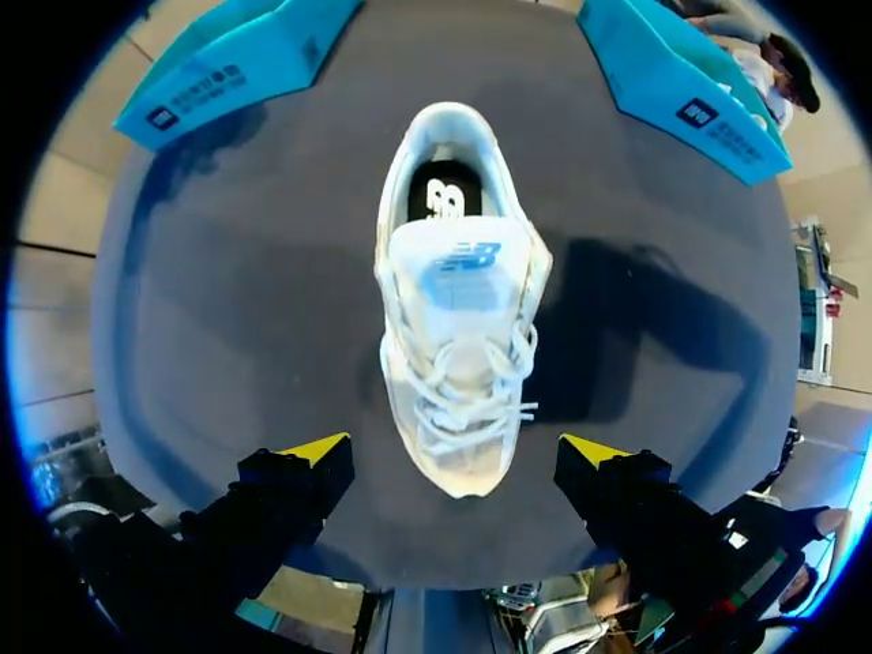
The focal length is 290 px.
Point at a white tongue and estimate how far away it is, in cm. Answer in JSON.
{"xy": [458, 266], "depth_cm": 12.4}
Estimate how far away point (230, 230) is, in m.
0.23
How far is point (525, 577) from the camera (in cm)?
26.7
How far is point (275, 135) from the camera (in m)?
0.23
